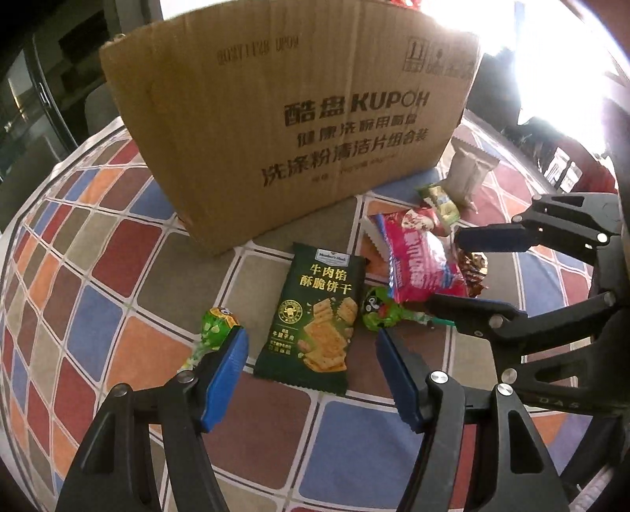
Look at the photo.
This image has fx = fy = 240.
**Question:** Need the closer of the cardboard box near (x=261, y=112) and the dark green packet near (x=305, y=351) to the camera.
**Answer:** The cardboard box, by the look of it.

